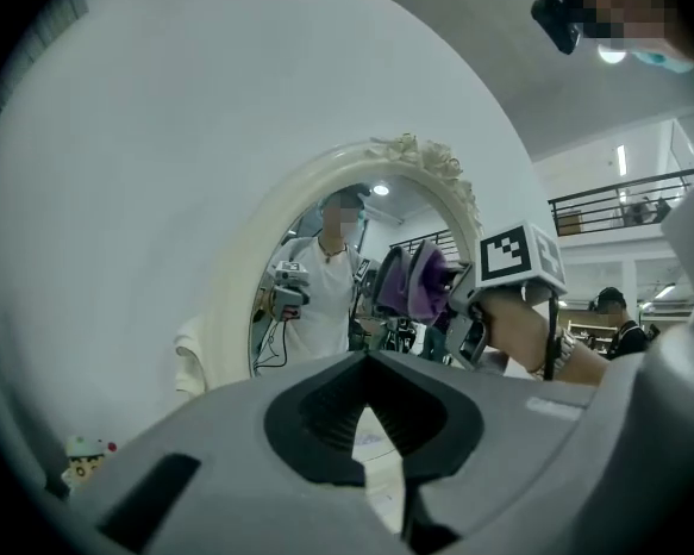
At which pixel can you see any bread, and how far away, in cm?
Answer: The camera can't see the bread from here.
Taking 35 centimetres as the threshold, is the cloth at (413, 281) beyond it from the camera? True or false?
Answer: False.
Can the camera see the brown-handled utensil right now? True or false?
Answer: False.
